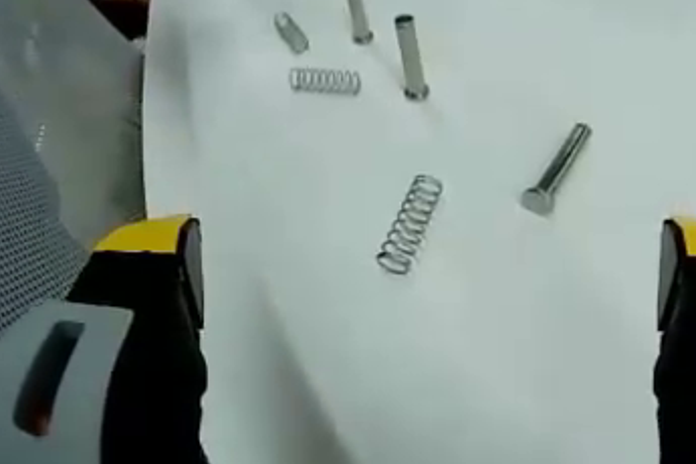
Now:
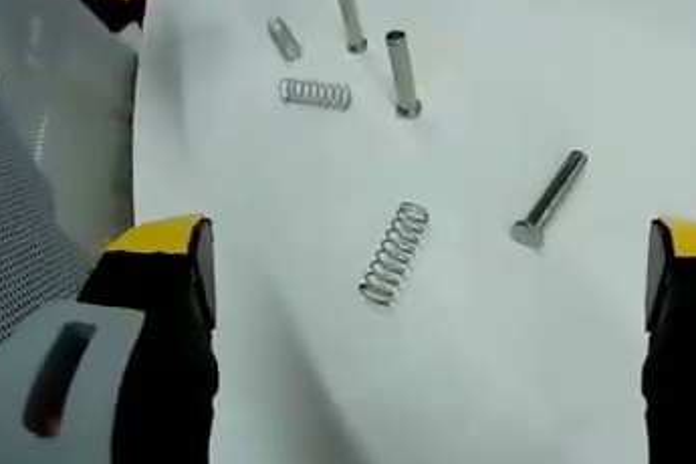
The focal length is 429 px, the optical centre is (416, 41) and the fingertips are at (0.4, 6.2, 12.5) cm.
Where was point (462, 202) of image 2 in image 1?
[473, 175]
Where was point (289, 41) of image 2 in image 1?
[296, 34]
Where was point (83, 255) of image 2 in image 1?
[82, 248]
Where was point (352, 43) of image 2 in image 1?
[358, 35]
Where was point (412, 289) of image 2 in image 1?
[427, 260]
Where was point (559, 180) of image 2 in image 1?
[566, 150]
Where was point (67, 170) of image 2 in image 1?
[72, 163]
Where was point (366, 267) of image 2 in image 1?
[382, 237]
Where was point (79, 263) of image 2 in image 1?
[81, 254]
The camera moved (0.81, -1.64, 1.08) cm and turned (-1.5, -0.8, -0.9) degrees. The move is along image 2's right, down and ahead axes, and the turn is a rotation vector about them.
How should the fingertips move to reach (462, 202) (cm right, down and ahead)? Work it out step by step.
Match in image 1: (473, 175)
Lens distortion: too large to triangulate
Depth by eye ≈ 20.9 cm
Right of the camera ≈ 2.4 cm
Down from the camera ≈ 8.3 cm
Offset = (right, down, depth) - fingertips = (2.4, 8.3, 20.9) - (0.4, 6.2, 12.5) = (2.0, 2.1, 8.4) cm
Would the fingertips close on that exact spot? no
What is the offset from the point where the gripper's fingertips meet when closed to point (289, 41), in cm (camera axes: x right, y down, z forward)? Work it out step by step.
Match in image 1: (296, 34)
Lens distortion: small
Corrected for the turn = (296, 34) rotated by (1.5, 0.8, 0.9) degrees = (303, 21)
Shift in y = 21 - 41 = -20 px
Pixels from centre = 21 - 41 = -20 px
Depth = (focal length · move down - pixels from centre · move ahead) / shift = (429 · (-1.64) - (-20) · 1.08) / (-20) = (-703.56 - (-21.6)) / (-20) = -681.96 / (-20) = 34.1 cm
Right of the camera ≈ -10.4 cm
Down from the camera ≈ 0.0 cm
Offset = (right, down, depth) - fingertips = (-10.4, 0.0, 34.1) - (0.4, 6.2, 12.5) = (-10.8, -6.2, 21.6) cm
Would the fingertips close on that exact spot? no
